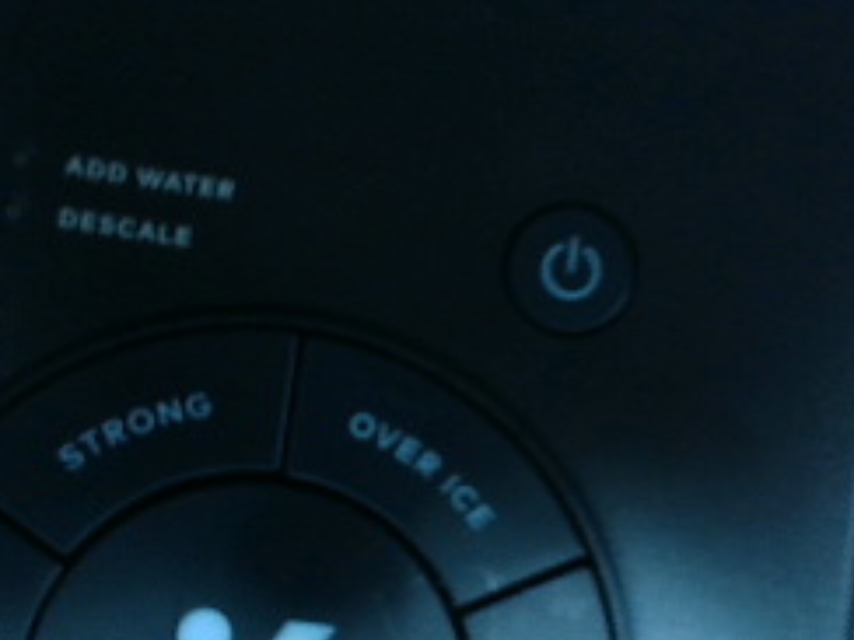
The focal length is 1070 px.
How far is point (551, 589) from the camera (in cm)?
9.7
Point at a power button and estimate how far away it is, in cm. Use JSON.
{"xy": [568, 260], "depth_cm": 9.9}
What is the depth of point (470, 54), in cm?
9.9
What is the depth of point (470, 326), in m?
0.098
